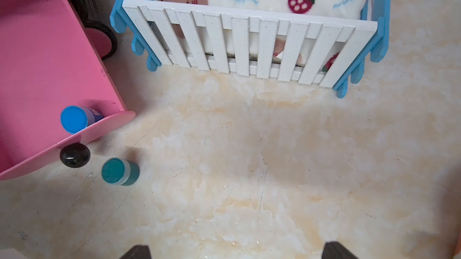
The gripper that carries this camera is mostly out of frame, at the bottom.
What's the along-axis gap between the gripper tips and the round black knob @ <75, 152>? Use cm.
Close to 14.8 cm.

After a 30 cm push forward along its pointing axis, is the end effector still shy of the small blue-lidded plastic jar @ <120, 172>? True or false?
false

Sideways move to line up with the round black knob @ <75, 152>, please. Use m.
Something like 0.201 m left.

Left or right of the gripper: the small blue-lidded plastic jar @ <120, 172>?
Going by the photo, left.

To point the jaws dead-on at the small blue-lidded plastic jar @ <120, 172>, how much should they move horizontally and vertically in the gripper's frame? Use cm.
Shift 14.8 cm left and 4.4 cm down.

